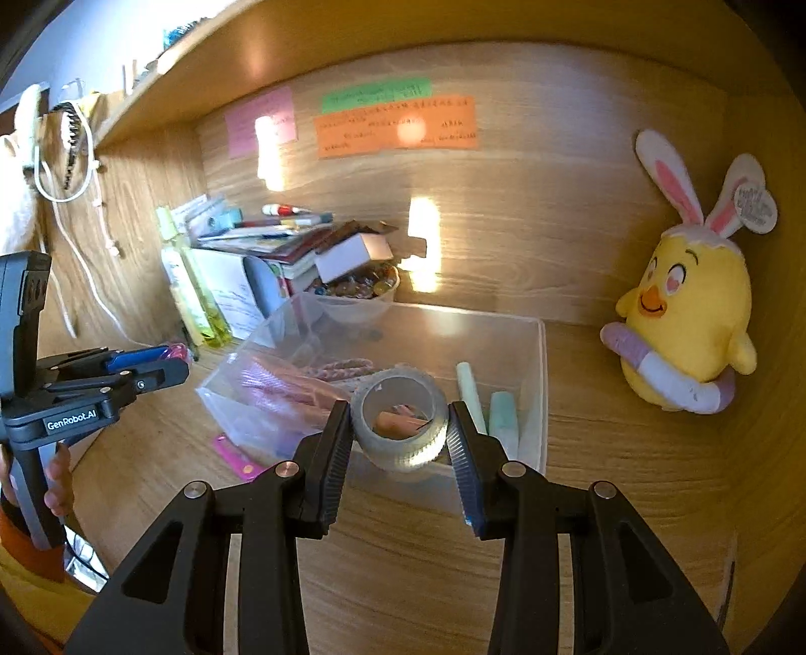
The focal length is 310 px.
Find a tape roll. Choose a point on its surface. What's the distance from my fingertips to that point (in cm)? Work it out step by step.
Where the fingertips would meet: at (399, 420), depth ≈ 12.9 cm
Tape roll: at (401, 385), depth ≈ 11.9 cm
Forward = object depth - fingertip depth = 11.9 - 12.9 = -1.0 cm
Right of the fingertips ≈ 0.1 cm
Down from the fingertips ≈ -1.7 cm
Straight-line distance = sqrt(forward^2 + right^2 + down^2) = sqrt((-1.0)^2 + 0.1^2 + (-1.7)^2) = 2.0 cm
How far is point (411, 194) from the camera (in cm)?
35.1
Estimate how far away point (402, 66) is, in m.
0.252
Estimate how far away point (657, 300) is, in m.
0.203
